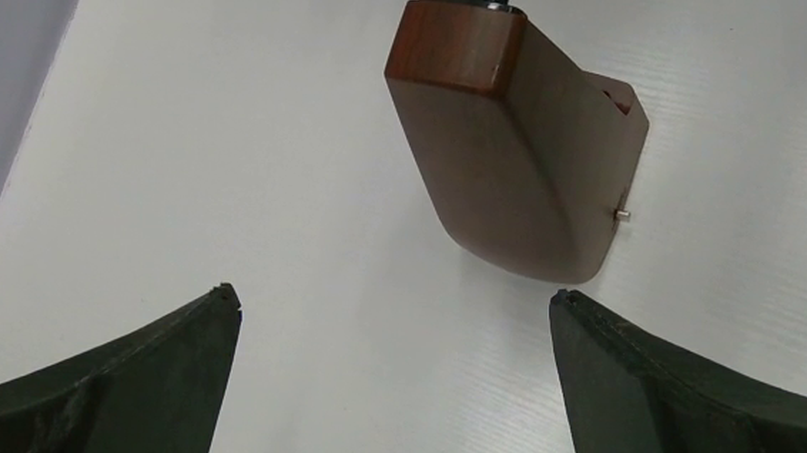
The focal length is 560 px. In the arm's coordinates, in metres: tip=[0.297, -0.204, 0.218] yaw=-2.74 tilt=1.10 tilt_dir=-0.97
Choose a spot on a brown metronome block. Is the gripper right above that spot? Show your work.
Brown metronome block: at (525, 141)
Spot straight below the gripper: (531, 326)
Gap right in the picture ≈ 0.031 m
Gap up in the picture ≈ 0.051 m
Picture right, in the arm's axes = (cos(yaw), sin(yaw)) = (cos(-2.74), sin(-2.74)) = (-0.920, -0.391)
Picture up, in the arm's axes = (-sin(yaw), cos(yaw)) = (0.391, -0.920)
Move = gap right · picture right + gap up · picture up = 0.031 · (-0.920, -0.391) + 0.051 · (0.391, -0.920) = (-0.009, -0.059) m
Goal = tip + move = (0.297, -0.204) + (-0.009, -0.059) = (0.288, -0.263) m
Distance to move = √((-0.009)² + (-0.059)²) = 0.060 m
Lined up (within 0.02 m)? 0.060 ≥ 0.02, so no
